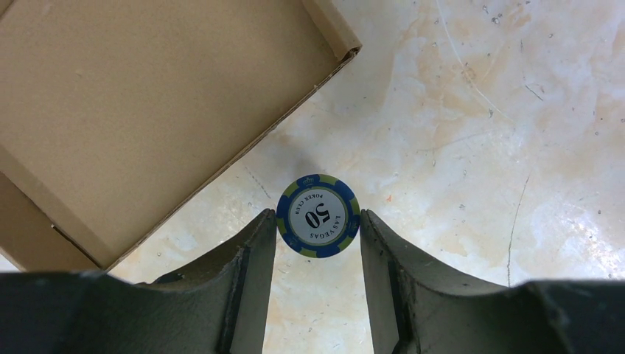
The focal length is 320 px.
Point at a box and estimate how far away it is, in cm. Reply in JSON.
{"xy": [150, 84], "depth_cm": 16.4}
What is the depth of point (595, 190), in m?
0.165
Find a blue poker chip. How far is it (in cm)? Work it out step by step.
Position in the image: (318, 213)
Endpoints: (318, 174), (318, 257)
Size in pixels = 257 - 174 = 83 px
Real size ≈ 3.9 cm
Depth = focal length · real size / size in pixels = 320 · 3.9 / 83 = 15.0 cm
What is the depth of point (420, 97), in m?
0.159
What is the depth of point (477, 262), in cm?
18.0
